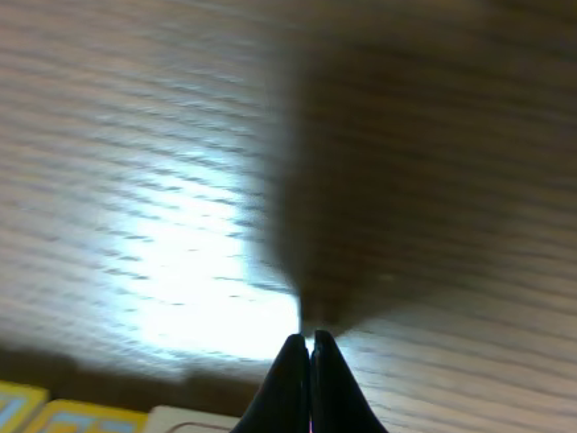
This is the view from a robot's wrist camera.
Measured from the camera, the point at (x=361, y=65) is 8.1 centimeters away.
The point at (x=572, y=275) sits 9.0 centimeters from the camera.
From where the picture was taken, the point at (x=33, y=387) is about 11.9 centimeters away.
The real-world distance between the point at (x=567, y=349) and the point at (x=83, y=61) is approximately 12.3 centimeters.
